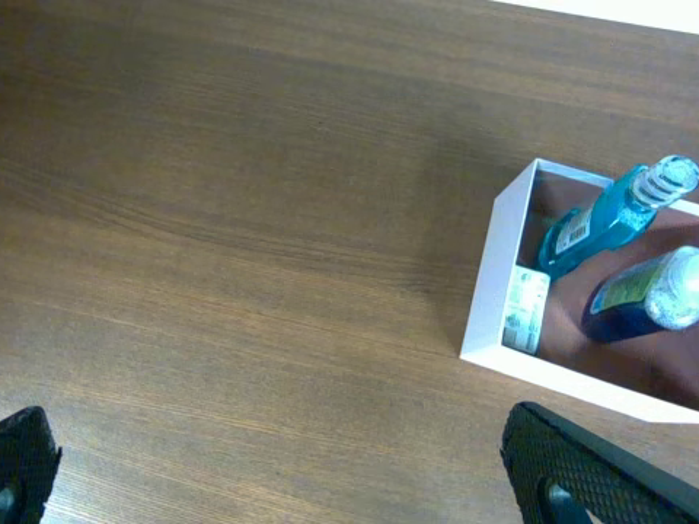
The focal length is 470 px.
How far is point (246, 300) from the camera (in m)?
0.50
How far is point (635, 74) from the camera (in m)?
0.59
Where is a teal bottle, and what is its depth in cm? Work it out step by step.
Position in the image: (602, 226)
Edges: (538, 268), (693, 163)
Span in pixels = √((693 - 538)² + (268 - 163)²) = 187 px
Physical span ≈ 17.4 cm
Distance = focal length · physical span / span in pixels = 470 · 17.4 / 187 = 43.7 cm
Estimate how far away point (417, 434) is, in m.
0.46
